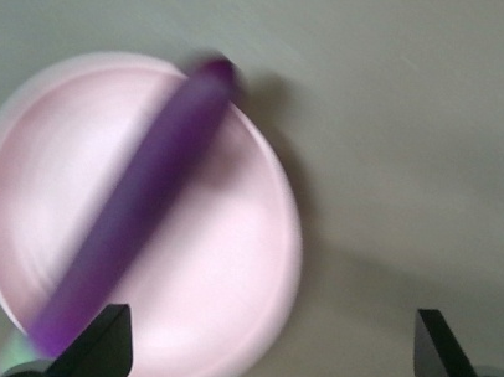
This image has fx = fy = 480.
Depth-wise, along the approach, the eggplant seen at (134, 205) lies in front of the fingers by 7.1 centimeters.
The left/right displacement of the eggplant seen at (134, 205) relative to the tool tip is 7.2 centimeters left.
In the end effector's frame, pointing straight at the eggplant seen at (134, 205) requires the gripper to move up.
